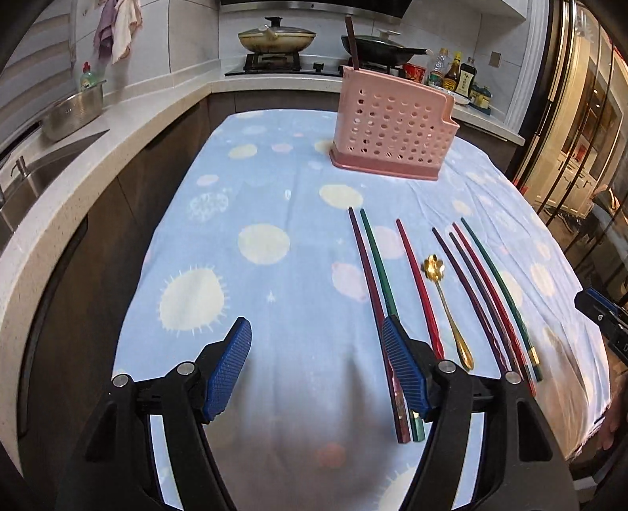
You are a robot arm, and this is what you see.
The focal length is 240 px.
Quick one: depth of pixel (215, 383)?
~0.071 m.
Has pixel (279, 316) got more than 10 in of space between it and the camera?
No.
